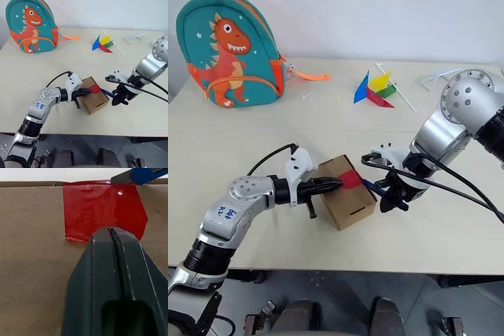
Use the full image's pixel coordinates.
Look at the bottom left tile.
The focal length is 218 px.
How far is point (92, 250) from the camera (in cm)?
7.2
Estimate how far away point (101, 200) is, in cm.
12.7
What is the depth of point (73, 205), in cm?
12.3
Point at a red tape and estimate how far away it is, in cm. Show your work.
Pixel: (103, 207)
Edge pixels: (64, 213), (144, 208)
Size in pixels = sqrt((144 - 64)**2 + (213 - 208)**2) = 80 px
Real size ~ 4.7 cm
Depth = focal length * real size / size in pixels = 218 * 4.7 / 80 = 12.8 cm
